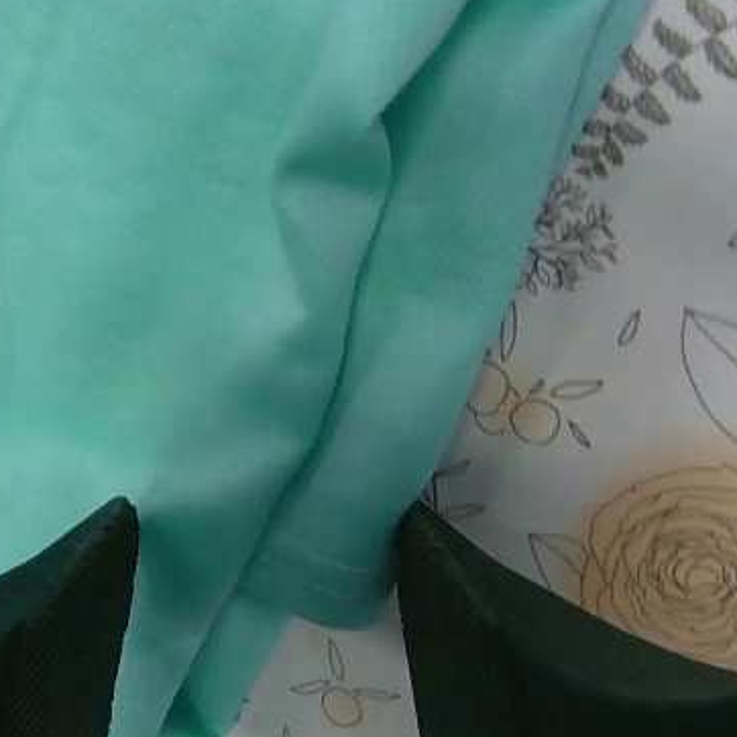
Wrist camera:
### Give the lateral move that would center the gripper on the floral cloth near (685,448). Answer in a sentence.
Laterally, the floral cloth near (685,448) lies away from the gripper tips by 6.8 centimeters right.

